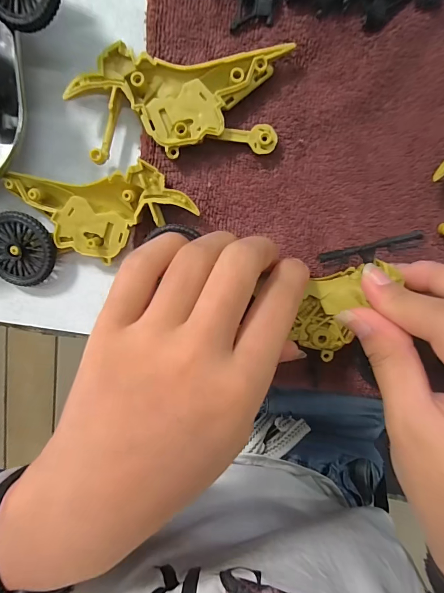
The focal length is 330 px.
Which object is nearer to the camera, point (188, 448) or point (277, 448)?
point (188, 448)

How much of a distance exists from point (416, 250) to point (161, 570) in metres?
0.23

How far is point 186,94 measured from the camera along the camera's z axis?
161mm

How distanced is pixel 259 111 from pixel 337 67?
0.141ft

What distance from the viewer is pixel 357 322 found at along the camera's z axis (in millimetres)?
149

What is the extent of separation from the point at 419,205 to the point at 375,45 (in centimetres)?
8.1

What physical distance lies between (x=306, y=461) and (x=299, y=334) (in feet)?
0.76

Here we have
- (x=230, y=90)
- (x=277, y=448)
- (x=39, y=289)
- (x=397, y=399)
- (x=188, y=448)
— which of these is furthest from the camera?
(x=277, y=448)

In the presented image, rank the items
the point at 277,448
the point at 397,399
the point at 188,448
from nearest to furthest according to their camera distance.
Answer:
the point at 188,448, the point at 397,399, the point at 277,448

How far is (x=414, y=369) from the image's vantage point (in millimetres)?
140

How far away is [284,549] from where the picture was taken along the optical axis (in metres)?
0.21

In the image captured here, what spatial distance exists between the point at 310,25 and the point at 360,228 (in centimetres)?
10.3

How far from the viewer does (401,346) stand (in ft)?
0.47

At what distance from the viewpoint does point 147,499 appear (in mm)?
118

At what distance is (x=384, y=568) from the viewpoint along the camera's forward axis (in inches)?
8.55

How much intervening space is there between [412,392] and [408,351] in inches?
0.67

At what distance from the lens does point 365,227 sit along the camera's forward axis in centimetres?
17.9

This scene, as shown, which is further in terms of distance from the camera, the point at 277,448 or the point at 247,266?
the point at 277,448

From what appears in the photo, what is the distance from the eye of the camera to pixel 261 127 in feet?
0.54

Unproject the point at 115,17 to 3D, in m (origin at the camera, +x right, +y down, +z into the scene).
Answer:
(-0.053, -0.140, 0.167)

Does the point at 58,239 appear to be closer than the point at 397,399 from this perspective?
No

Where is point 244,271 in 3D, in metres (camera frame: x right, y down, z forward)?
(0.008, -0.009, 0.123)

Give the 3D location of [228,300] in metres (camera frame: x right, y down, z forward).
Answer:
(0.002, 0.002, 0.120)
